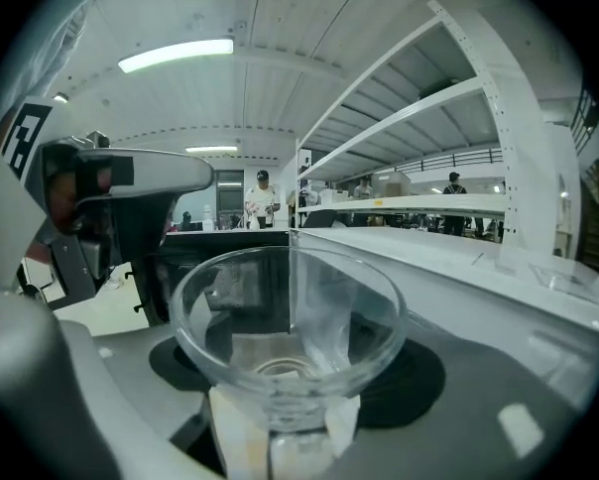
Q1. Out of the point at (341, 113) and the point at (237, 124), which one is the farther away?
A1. the point at (237, 124)

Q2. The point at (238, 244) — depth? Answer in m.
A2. approximately 0.25 metres

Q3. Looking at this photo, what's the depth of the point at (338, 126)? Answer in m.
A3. approximately 1.26 metres

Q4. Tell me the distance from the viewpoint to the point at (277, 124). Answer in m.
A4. approximately 2.66 metres

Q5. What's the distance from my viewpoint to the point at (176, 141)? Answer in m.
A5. approximately 2.49 metres

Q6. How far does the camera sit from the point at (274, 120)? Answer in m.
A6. approximately 2.50 metres

